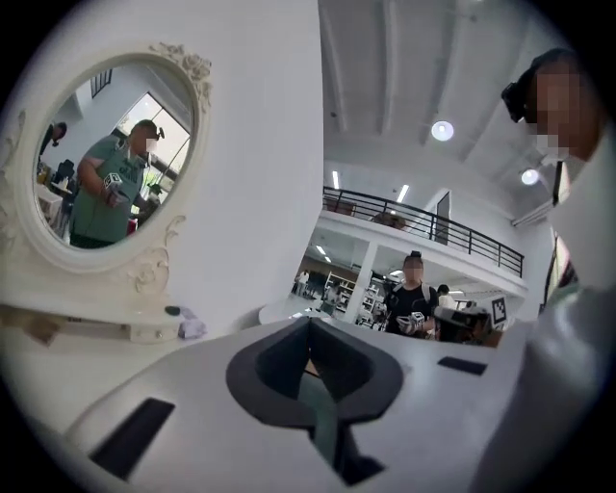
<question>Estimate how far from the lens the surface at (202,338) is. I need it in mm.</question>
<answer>452 millimetres from the camera.</answer>
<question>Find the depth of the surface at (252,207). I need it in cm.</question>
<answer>About 73.7 centimetres from the camera.</answer>
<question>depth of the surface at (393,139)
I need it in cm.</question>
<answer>Its depth is about 390.9 centimetres.</answer>
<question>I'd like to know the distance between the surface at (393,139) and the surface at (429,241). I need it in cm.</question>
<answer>Around 369.8 centimetres.</answer>
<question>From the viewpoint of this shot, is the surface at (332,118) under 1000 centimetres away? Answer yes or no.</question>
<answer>Yes</answer>
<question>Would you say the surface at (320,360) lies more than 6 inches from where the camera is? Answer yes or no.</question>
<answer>No</answer>
